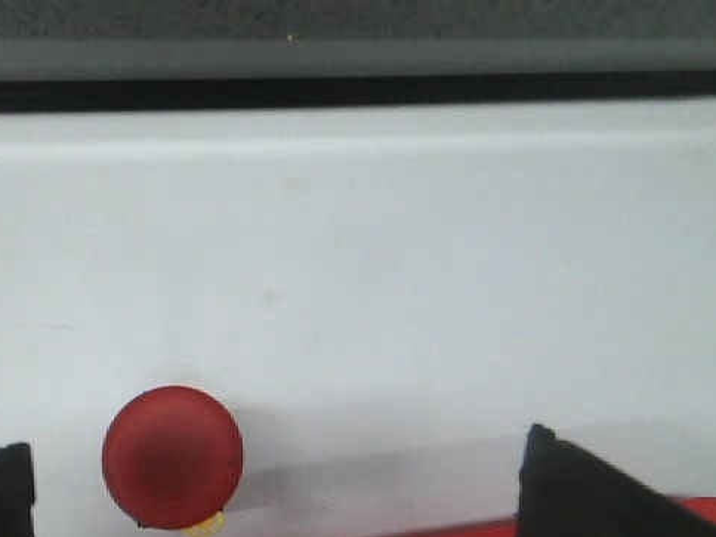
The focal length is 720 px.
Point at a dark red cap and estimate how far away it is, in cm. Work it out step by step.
Location: (172, 457)
Opposite edges: (173, 386), (173, 528)
Apparent size = 528 - 386 = 142 px
Real size: about 3.9 cm
Depth = focal length * real size / apparent size = 720 * 3.9 / 142 = 19.8 cm
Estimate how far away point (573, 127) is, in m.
0.34
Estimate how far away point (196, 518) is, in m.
0.20
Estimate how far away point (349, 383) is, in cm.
28.9
